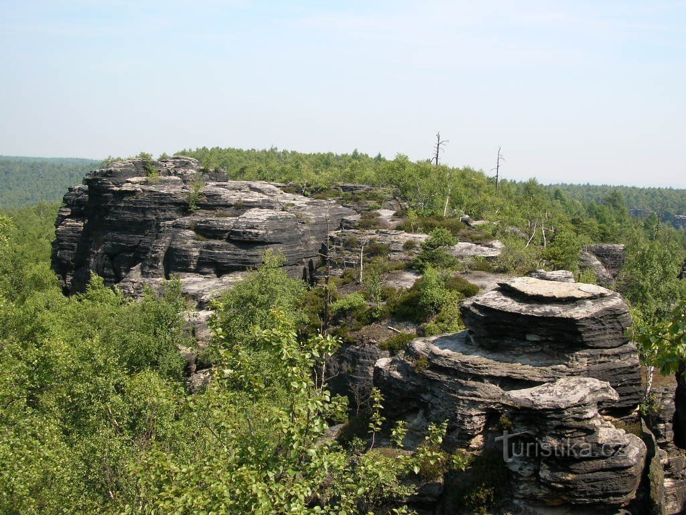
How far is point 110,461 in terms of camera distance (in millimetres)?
17203

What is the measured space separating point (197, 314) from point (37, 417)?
1996cm

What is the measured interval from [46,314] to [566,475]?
3577cm

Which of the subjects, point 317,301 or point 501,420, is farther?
point 317,301

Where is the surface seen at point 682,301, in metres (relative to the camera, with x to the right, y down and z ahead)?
(6.86, 0.89, 9.84)

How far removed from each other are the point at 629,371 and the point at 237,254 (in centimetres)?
3656

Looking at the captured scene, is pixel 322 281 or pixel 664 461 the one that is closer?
pixel 664 461

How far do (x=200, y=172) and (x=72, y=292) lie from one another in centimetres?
2616

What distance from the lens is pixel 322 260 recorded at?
5266 cm

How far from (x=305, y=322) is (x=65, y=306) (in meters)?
21.0

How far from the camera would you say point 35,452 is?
53.5 feet

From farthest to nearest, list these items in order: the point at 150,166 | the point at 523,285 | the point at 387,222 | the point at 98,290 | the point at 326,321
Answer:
the point at 150,166
the point at 387,222
the point at 98,290
the point at 326,321
the point at 523,285

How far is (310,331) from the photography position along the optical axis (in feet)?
115

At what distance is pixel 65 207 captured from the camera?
74562 millimetres

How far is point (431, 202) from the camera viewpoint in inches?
2692

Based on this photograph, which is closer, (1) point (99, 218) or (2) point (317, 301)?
(2) point (317, 301)

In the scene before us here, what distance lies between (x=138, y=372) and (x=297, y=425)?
918 inches

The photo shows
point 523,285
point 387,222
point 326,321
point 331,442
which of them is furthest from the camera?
point 387,222

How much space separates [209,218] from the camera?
52.3 m

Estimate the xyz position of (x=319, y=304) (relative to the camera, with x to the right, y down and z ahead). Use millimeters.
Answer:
(-1844, 3611, 37719)

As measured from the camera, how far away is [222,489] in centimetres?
1023

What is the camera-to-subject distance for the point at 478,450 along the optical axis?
18.4m

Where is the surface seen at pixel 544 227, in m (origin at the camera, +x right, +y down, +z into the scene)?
(27.45, -4.06, 66.31)
